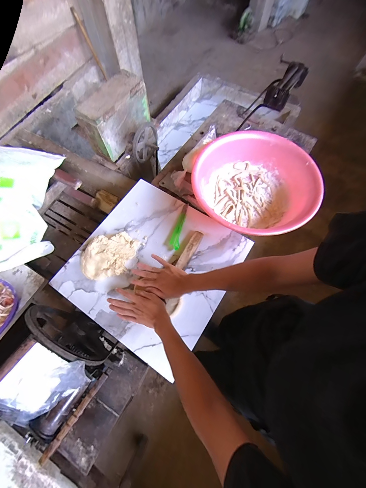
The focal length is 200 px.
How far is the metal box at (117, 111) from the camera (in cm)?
99.0
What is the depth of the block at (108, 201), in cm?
117.9
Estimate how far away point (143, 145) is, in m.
1.009
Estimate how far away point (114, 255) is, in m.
0.632
